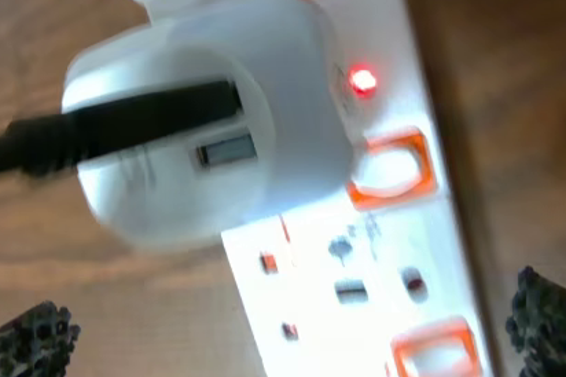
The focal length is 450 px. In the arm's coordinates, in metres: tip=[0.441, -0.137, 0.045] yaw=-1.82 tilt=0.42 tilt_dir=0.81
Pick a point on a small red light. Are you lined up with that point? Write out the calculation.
Small red light: at (363, 80)
Spot straight below the gripper: (314, 262)
Offset right in the image ≈ 0.011 m
Offset up in the image ≈ 0.050 m
Image right, in the arm's axes = (cos(yaw), sin(yaw)) = (cos(-1.82), sin(-1.82)) = (-0.247, -0.969)
Image up, in the arm's axes = (-sin(yaw), cos(yaw)) = (0.969, -0.247)
Move = offset right * image right + offset up * image up = 0.011 * (-0.247, -0.969) + 0.050 * (0.969, -0.247) = (0.046, -0.023) m
Goal = tip + move = (0.441, -0.137) + (0.046, -0.023) = (0.487, -0.160) m
Distance to move = sqrt(0.046^2 + (-0.023)^2) = 0.051 m
Lined up (within 0.02 m)? 0.051 >= 0.02, so no
